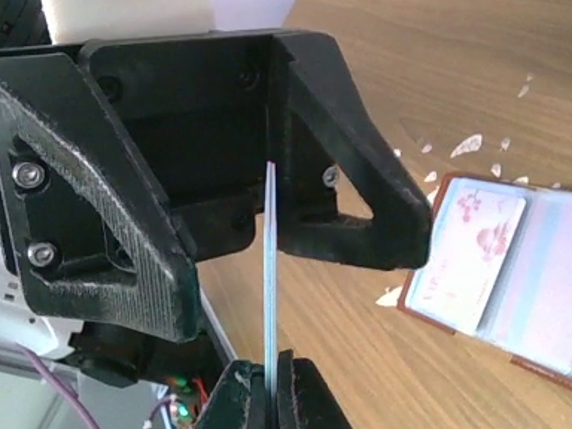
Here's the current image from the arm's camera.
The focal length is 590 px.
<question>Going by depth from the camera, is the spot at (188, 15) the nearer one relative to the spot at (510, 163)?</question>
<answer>Yes</answer>
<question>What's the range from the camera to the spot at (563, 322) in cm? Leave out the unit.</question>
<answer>30.6</answer>
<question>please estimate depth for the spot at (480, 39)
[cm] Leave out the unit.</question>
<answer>44.9</answer>
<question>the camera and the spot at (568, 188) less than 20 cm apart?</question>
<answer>No</answer>
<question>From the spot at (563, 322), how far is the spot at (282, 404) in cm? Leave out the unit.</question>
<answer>27.3</answer>
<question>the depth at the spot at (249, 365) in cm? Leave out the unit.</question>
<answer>8.9</answer>
